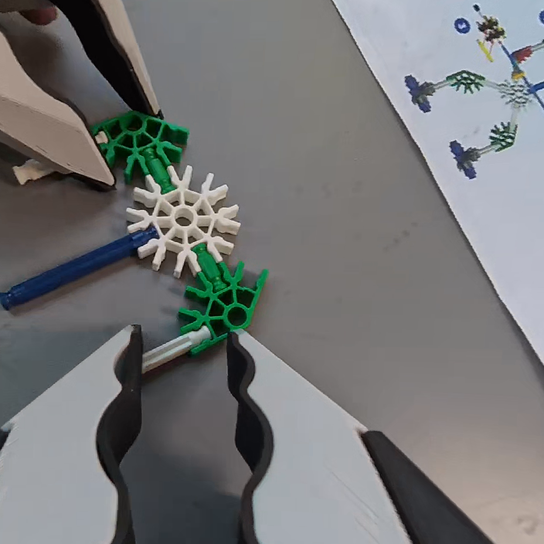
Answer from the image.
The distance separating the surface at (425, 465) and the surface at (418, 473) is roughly 8 centimetres.
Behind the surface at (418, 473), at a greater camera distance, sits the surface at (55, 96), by 5 centimetres.
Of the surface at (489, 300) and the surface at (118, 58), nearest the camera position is the surface at (118, 58).
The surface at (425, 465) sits 16 centimetres from the camera.
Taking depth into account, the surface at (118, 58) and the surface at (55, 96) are 3 centimetres apart.
